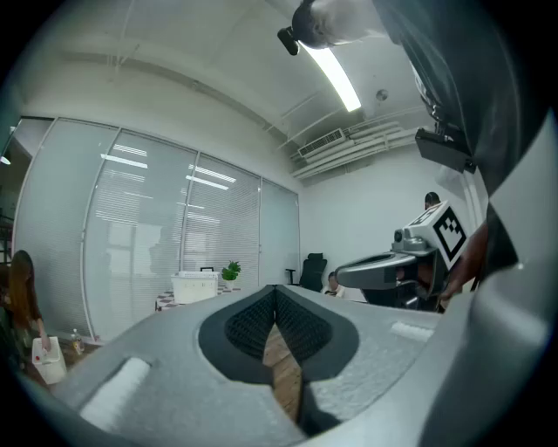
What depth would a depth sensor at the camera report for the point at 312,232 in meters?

around 2.90 m

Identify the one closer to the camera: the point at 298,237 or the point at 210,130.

the point at 210,130

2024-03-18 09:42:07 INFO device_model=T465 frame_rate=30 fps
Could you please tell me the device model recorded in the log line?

T465

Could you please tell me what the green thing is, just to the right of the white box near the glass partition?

A leafy plant

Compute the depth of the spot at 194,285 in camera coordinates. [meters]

around 0.83 m

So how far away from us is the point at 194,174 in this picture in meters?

around 1.51 m

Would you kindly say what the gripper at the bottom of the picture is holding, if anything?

The gripper doesn't appear to be holding anything.

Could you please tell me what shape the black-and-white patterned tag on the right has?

The patterned tag is square.

